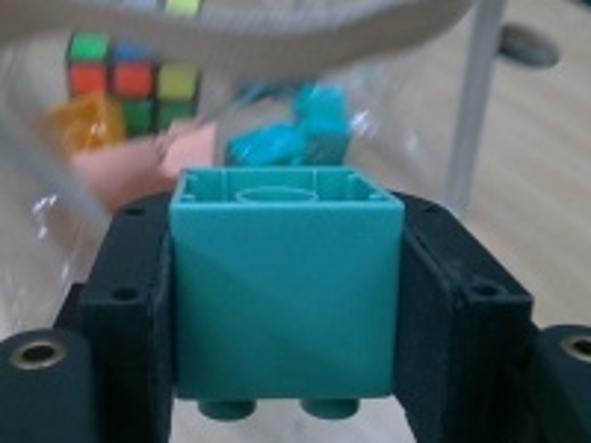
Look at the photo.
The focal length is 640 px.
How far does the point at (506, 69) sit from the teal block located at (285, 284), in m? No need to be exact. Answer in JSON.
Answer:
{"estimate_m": 0.36}
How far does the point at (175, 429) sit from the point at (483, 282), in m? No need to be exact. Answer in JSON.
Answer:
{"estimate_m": 0.17}
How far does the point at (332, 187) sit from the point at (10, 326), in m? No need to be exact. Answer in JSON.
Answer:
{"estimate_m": 0.17}
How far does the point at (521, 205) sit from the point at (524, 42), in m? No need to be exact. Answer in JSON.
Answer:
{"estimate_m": 0.15}
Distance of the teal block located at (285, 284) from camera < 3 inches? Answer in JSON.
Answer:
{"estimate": false}
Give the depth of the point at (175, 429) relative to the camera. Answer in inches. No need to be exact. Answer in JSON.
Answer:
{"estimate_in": 9}
